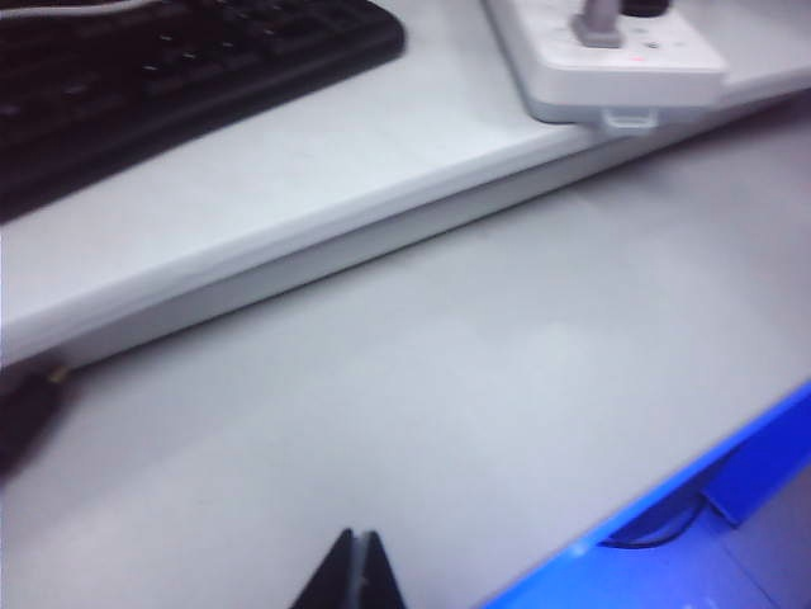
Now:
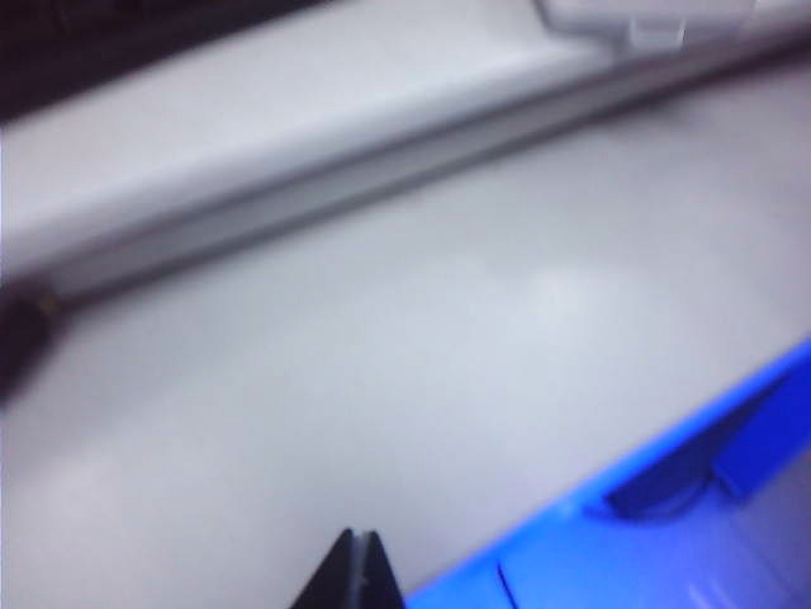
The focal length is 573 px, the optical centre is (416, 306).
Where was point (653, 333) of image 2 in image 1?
[626, 398]
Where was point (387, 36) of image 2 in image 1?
[380, 116]
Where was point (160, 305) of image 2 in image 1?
[164, 370]
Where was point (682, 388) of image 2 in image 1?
[652, 454]
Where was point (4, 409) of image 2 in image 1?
[17, 473]
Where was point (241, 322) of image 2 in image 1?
[240, 388]
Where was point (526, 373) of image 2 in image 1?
[507, 438]
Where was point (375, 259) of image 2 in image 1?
[367, 324]
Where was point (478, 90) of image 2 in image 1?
[463, 170]
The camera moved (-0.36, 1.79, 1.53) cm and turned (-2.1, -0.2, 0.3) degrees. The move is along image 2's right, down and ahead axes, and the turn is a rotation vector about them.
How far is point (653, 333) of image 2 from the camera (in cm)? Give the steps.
Match in image 1: (626, 398)
Lens distortion: small
With the camera's turn undone = (626, 398) rotated by (2.1, 0.2, -0.3) degrees = (628, 376)
Disparity in y = 376 - 333 = 43 px
Pixels from centre = 376 - 306 = 70 px
Depth = (focal length × move down - pixels from centre × move ahead) / disparity = (573 × 1.79 - 70 × 1.53) / 43 = (1025.67 - 107.1) / 43 = 918.57 / 43 = 21.4 cm
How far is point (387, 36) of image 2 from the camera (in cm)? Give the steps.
Match in image 1: (380, 116)
Lens distortion: small
With the camera's turn undone = (380, 116) rotated by (2.1, 0.2, -0.3) degrees = (380, 93)
Disparity in y = 93 - 36 = 57 px
Pixels from centre = 93 - 306 = -213 px
Depth = (focal length × move down - pixels from centre × move ahead) / disparity = (573 × 1.79 - (-213) × 1.53) / 57 = (1025.67 - (-325.89)) / 57 = 1351.56 / 57 = 23.7 cm
